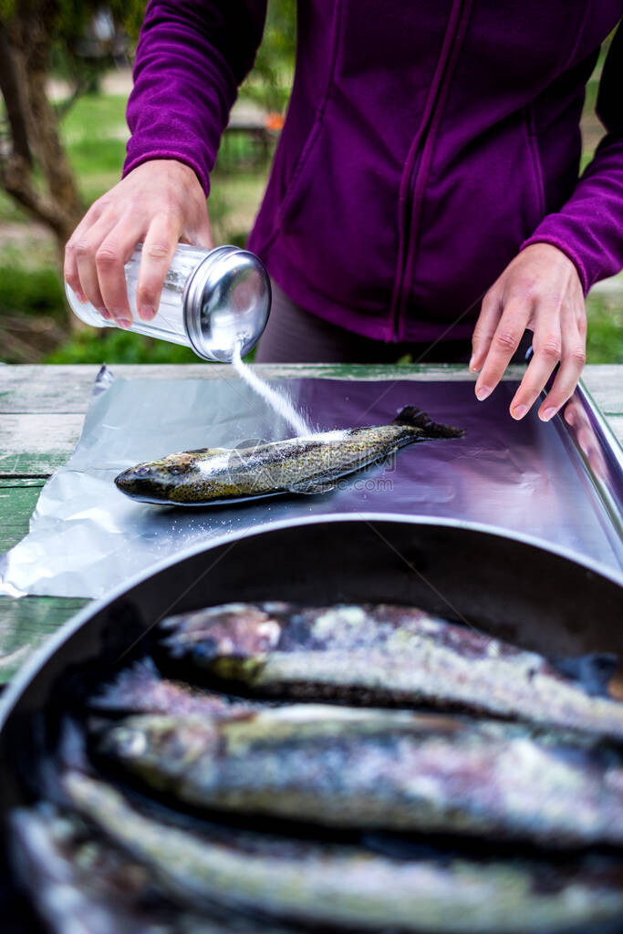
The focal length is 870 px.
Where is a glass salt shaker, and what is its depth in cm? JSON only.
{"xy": [200, 302], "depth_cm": 63.0}
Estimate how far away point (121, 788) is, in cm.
39.3
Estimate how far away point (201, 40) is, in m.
0.746
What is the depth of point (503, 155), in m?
0.763
